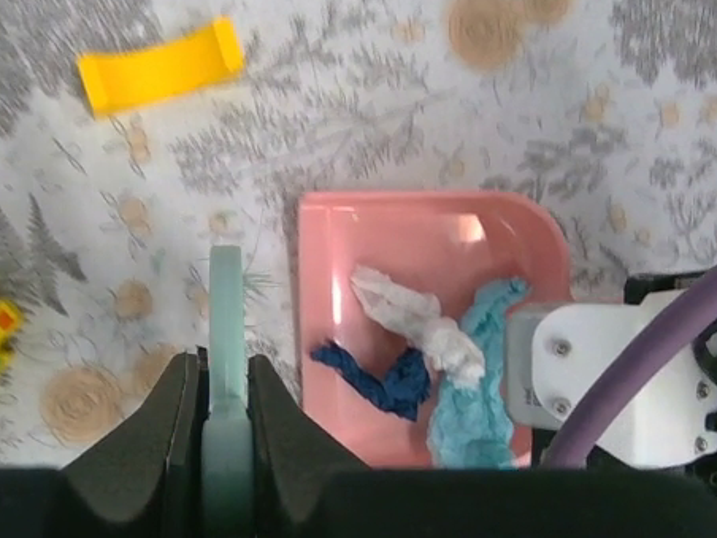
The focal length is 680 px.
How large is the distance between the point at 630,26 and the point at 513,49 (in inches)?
2.92

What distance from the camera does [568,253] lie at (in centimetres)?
36.4

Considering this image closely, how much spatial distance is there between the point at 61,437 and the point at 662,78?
38.4 centimetres

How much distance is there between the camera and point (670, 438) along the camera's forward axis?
0.245 metres

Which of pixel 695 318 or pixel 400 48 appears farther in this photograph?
pixel 400 48

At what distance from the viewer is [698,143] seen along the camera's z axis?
43.0cm

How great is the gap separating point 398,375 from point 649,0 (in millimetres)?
259

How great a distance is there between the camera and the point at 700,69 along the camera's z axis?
1.414 feet

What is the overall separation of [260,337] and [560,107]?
210 mm

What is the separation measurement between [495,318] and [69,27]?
0.259 metres

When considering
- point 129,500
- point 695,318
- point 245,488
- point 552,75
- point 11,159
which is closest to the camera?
point 129,500

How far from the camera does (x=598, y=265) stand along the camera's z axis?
40.9 centimetres

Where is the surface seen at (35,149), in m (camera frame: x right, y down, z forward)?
(-0.157, -0.058, 0.311)

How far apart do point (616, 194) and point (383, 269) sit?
144mm

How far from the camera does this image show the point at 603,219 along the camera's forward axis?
41.0 cm

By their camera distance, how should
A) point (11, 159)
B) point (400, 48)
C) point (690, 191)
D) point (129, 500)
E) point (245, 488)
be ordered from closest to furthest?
point (129, 500)
point (245, 488)
point (11, 159)
point (400, 48)
point (690, 191)

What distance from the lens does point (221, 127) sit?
0.341 metres

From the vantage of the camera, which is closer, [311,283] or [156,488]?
[156,488]

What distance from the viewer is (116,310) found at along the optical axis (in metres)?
0.323

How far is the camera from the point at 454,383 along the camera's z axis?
1.165 ft

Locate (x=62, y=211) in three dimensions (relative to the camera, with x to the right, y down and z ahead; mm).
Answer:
(-145, -28, 315)

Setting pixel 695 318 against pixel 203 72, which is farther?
pixel 203 72

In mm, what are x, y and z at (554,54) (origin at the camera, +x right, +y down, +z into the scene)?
(105, -118, 401)
